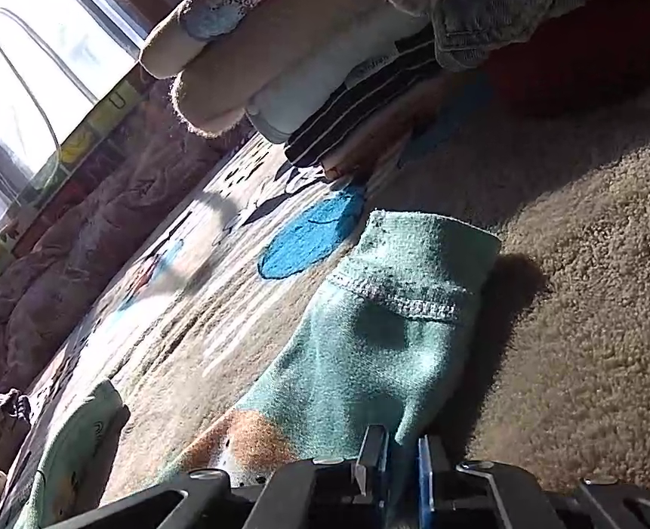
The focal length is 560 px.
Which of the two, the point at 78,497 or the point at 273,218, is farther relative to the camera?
the point at 273,218

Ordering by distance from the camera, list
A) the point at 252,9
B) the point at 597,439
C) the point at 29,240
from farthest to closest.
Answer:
the point at 29,240, the point at 252,9, the point at 597,439

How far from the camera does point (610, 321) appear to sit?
0.405ft

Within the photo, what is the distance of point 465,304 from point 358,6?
0.25 m

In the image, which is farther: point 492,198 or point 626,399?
point 492,198

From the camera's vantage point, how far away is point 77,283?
1512mm

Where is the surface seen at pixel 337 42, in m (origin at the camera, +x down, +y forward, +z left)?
(-0.148, 0.357, -0.005)

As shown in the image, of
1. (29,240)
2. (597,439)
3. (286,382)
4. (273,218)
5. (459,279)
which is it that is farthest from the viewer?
(29,240)

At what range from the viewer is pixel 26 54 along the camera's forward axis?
1.64m

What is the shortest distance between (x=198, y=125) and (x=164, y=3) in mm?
1614

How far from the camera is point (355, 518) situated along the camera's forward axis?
89mm

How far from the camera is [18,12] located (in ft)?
5.36

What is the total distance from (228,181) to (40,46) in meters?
1.29

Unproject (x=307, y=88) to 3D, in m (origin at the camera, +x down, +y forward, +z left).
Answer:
(-0.124, 0.385, 0.015)

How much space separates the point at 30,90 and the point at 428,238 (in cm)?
188.7

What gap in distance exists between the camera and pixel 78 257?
5.114 ft

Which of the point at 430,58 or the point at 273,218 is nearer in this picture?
the point at 430,58

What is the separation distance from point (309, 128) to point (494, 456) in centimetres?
33.0

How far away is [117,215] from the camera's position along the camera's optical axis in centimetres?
152.9

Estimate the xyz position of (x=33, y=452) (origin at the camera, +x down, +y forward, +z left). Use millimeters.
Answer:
(221, 604, 370)

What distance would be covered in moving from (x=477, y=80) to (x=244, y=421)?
24.8cm

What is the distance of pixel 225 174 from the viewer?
42.50 inches

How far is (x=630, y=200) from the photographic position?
0.14 m
